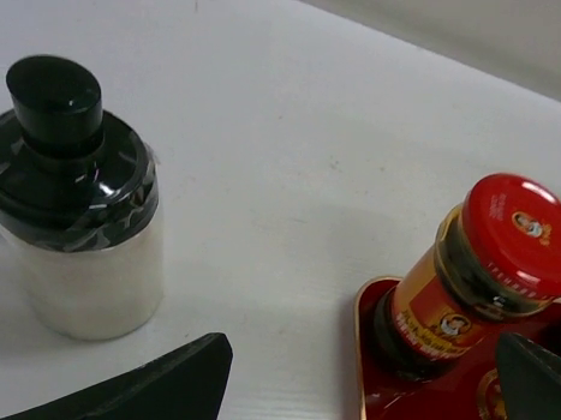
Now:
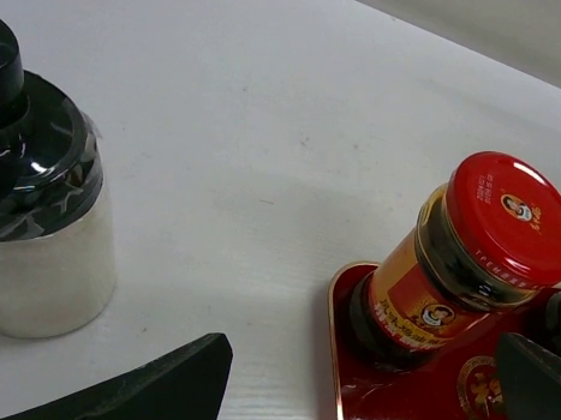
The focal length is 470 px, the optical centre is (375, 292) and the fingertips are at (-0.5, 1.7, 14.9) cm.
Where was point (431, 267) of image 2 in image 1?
[449, 279]
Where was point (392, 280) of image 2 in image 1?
[413, 291]
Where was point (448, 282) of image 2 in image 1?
[464, 293]
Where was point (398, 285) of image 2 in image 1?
[418, 296]
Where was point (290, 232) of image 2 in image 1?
[320, 248]
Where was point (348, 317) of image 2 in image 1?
[373, 328]
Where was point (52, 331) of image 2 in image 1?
[106, 334]
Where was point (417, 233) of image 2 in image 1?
[436, 248]
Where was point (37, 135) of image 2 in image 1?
[107, 163]
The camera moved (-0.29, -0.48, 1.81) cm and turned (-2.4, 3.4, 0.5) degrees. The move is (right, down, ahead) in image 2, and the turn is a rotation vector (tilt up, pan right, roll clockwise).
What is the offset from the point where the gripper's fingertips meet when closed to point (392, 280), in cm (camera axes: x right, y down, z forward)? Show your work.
Match in image 1: (413, 291)
Lens distortion: small
With the camera's turn undone = (413, 291) rotated by (2.4, -3.4, -0.5) degrees = (385, 271)
Shift in y = 271 - 280 = -9 px, too small to triangulate
Estimated depth ≈ 23.5 cm
Right of the camera = (x - centre x) × depth / focal length = (392 - 375) × 23.5 / 470 = 0.8 cm
Down from the camera = (y - centre y) × depth / focal length = (280 - 292) × 23.5 / 470 = -0.6 cm
Offset = (right, down, depth) - fingertips = (0.8, -0.6, 23.5) - (-0.5, 1.7, 14.9) = (1.3, -2.3, 8.6) cm
Between the fingers? no
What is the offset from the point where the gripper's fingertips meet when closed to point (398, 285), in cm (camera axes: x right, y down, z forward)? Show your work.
Match in image 1: (418, 296)
Lens distortion: small
With the camera's turn undone = (418, 296) rotated by (2.4, -3.4, -0.5) degrees = (390, 276)
Shift in y = 276 - 285 = -9 px, too small to triangulate
Estimated depth ≈ 23.1 cm
Right of the camera = (x - centre x) × depth / focal length = (398 - 375) × 23.1 / 470 = 1.1 cm
Down from the camera = (y - centre y) × depth / focal length = (285 - 292) × 23.1 / 470 = -0.3 cm
Offset = (right, down, depth) - fingertips = (1.1, -0.3, 23.1) - (-0.5, 1.7, 14.9) = (1.6, -2.0, 8.2) cm
Between the fingers? no
